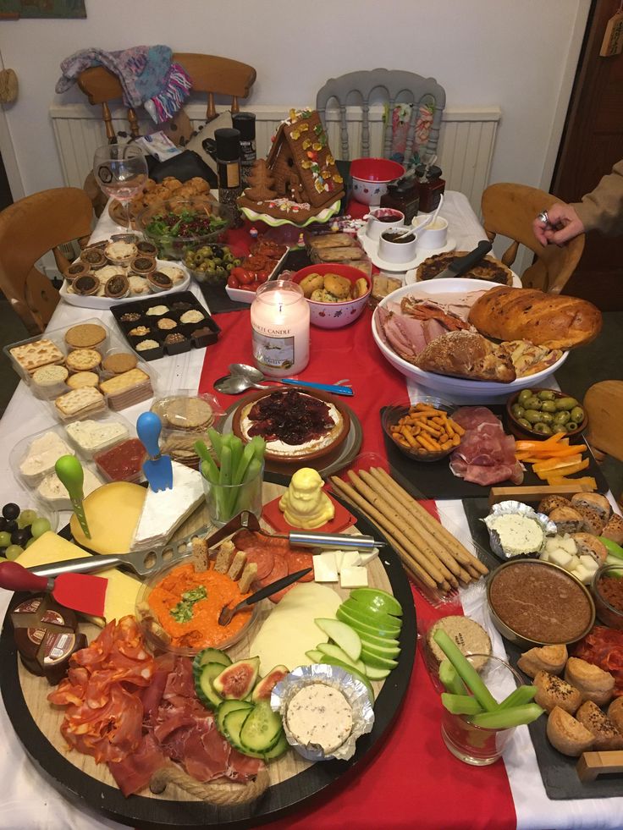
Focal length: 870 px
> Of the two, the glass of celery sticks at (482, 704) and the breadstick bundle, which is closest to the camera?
The glass of celery sticks
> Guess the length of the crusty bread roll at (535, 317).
0.22m
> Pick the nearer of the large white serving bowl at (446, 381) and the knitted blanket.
The large white serving bowl
